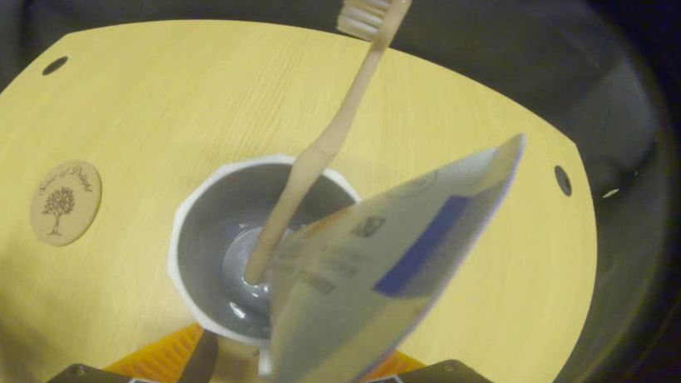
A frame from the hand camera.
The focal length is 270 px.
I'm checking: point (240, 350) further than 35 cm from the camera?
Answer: no
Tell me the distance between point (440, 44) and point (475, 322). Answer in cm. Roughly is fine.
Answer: 44 cm
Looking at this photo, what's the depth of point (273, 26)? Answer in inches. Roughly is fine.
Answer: 13 in
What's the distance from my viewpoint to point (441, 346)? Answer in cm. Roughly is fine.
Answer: 18 cm
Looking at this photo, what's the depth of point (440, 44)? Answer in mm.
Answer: 368 mm
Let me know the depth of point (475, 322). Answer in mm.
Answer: 194 mm
